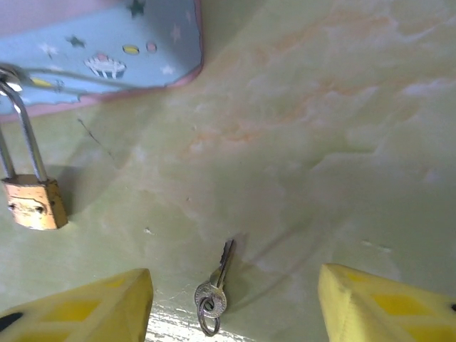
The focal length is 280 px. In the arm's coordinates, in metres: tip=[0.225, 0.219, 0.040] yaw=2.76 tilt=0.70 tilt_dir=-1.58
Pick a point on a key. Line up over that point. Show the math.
Key: at (211, 290)
Going straight down, the gripper lands at: (254, 268)
Error right in the image ≈ -0.020 m
Error up in the image ≈ -0.010 m
Image right, in the arm's axes = (cos(yaw), sin(yaw)) = (cos(2.76), sin(2.76)) = (-0.928, 0.372)
Image up, in the arm's axes = (-sin(yaw), cos(yaw)) = (-0.372, -0.928)
Move = error right × image right + error up × image up = -0.020 × (-0.928, 0.372) + (-0.010) × (-0.372, -0.928) = (0.022, 0.002) m
New position = tip + move = (0.225, 0.219) + (0.022, 0.002) = (0.247, 0.221) m
Length of the move = √(0.022² + 0.002²) = 0.022 m
Lined up before the move (within 0.02 m)? 0.022 ≥ 0.02, so no
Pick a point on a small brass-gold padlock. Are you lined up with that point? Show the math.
Small brass-gold padlock: at (35, 203)
Going straight down, the gripper lands at: (254, 268)
Error right in the image ≈ -0.104 m
Error up in the image ≈ 0.031 m
Image right, in the arm's axes = (cos(yaw), sin(yaw)) = (cos(2.76), sin(2.76)) = (-0.928, 0.372)
Image up, in the arm's axes = (-sin(yaw), cos(yaw)) = (-0.372, -0.928)
Move = error right × image right + error up × image up = -0.104 × (-0.928, 0.372) + 0.031 × (-0.372, -0.928) = (0.085, -0.067) m
New position = tip + move = (0.225, 0.219) + (0.085, -0.067) = (0.310, 0.152) m
Length of the move = √(0.085² + (-0.067)²) = 0.108 m
Lined up (within 0.02 m)? 0.108 ≥ 0.02, so no
